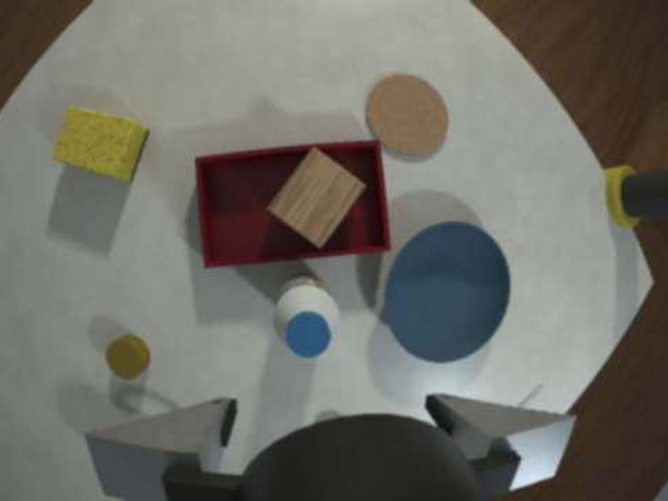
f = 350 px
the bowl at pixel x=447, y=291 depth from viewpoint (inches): 14.6
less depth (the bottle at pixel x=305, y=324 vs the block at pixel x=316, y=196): bottle
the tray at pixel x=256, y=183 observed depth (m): 0.341
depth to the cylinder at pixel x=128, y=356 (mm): 315
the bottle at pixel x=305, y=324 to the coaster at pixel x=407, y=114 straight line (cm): 25.5
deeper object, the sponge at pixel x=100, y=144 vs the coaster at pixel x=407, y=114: coaster
